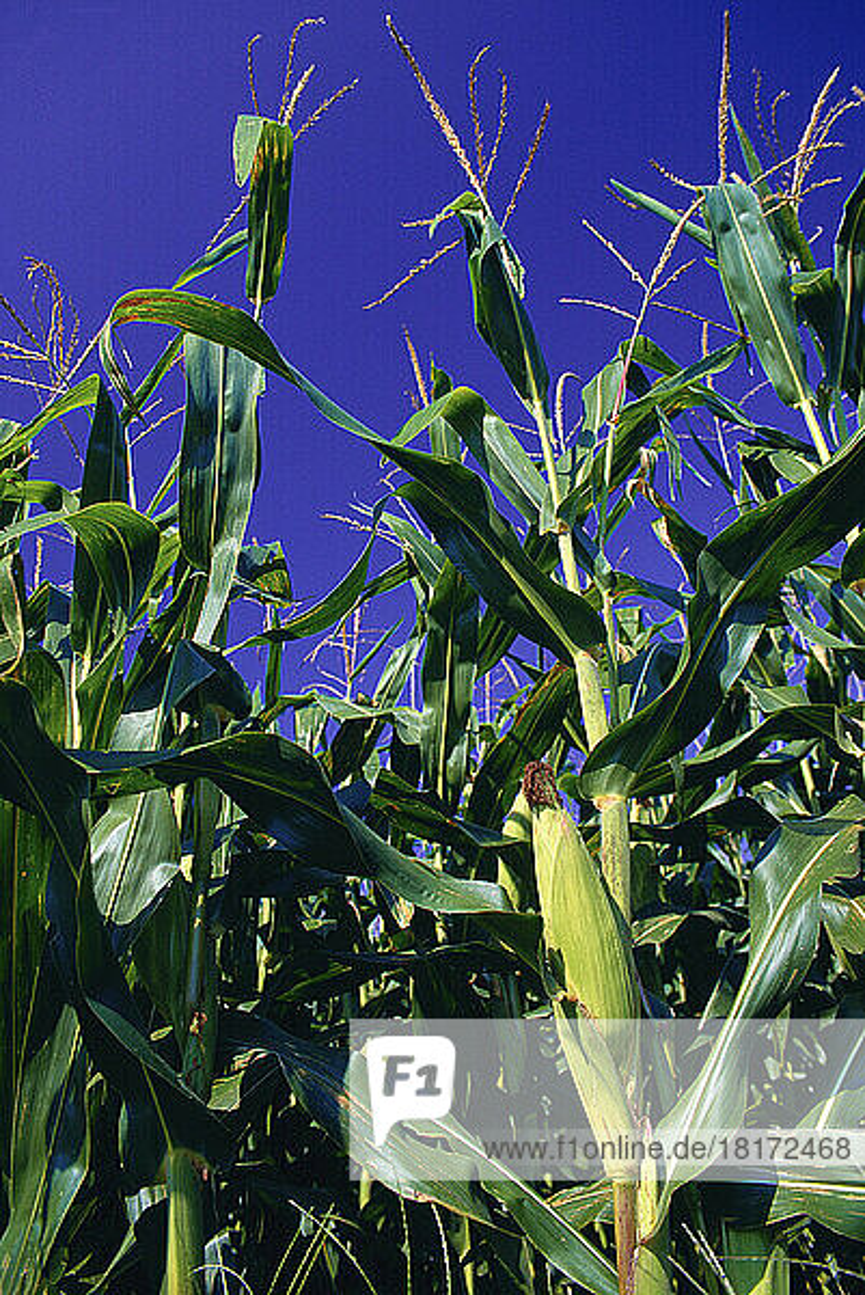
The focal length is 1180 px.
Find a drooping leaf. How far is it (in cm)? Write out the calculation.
Location: (298, 812)
Opposite edges: (83, 756), (505, 911)
Size in pixels = sqrt((505 - 83)**2 + (911 - 756)**2) = 450 px
True size ~ 32.9 cm
Depth = focal length * true size / size in pixels = 1180 * 32.9 / 450 = 86.3 cm
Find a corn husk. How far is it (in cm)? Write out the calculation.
Location: (585, 970)
Opposite edges: (542, 767), (624, 1177)
Size in pixels = sqrt((624 - 542)**2 + (1177 - 767)**2) = 418 px
True size ~ 28.7 cm
Depth = focal length * true size / size in pixels = 1180 * 28.7 / 418 = 81.0 cm
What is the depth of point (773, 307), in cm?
119.4
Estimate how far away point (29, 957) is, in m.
0.807
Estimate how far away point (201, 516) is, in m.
1.002
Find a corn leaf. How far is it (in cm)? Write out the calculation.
Location: (216, 467)
Opposite edges: (208, 642), (221, 348)
Size in pixels = sqrt((221 - 208)**2 + (642 - 348)**2) = 294 px
True size ~ 25.1 cm
Depth = focal length * true size / size in pixels = 1180 * 25.1 / 294 = 100.7 cm
